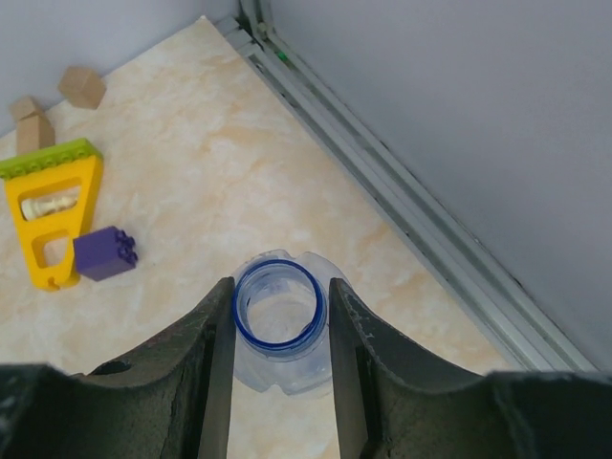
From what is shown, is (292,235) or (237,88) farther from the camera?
(237,88)

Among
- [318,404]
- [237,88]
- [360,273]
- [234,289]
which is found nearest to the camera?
[234,289]

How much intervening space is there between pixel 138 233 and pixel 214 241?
7.6cm

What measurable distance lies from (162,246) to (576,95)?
32.6cm

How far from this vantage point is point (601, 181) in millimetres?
233

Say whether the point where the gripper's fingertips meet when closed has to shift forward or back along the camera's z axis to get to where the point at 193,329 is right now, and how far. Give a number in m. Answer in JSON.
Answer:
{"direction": "back", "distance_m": 0.053}

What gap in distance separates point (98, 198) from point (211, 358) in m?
0.37

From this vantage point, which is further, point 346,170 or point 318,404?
point 346,170

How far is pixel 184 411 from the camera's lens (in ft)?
0.22

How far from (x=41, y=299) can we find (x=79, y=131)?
182 mm

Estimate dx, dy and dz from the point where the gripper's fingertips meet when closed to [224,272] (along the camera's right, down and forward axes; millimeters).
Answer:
(-64, 16, 212)

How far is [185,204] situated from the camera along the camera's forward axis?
0.39 m

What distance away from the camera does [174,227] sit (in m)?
0.38

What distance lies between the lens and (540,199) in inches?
11.16

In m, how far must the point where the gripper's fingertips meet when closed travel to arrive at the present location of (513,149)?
0.21

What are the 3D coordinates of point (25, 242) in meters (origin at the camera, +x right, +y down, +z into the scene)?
(-0.259, 0.012, 0.372)

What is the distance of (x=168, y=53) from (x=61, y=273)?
0.880ft

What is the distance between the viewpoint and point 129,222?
1.270 ft

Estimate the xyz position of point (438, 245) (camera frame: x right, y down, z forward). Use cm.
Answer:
(11.7, 1.4, 36.9)

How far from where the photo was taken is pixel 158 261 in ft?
1.21

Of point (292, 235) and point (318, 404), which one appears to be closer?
point (318, 404)

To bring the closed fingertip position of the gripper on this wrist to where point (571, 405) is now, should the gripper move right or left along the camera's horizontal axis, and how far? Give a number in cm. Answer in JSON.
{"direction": "right", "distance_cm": 2.8}

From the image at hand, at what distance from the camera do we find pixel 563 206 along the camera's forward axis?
26.9 centimetres

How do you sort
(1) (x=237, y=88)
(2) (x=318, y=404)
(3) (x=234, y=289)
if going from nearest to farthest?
(3) (x=234, y=289)
(2) (x=318, y=404)
(1) (x=237, y=88)

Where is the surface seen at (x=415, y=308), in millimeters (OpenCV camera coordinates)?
(88, 64, 335)

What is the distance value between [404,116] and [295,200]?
122 millimetres

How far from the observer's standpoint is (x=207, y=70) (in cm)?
44.8
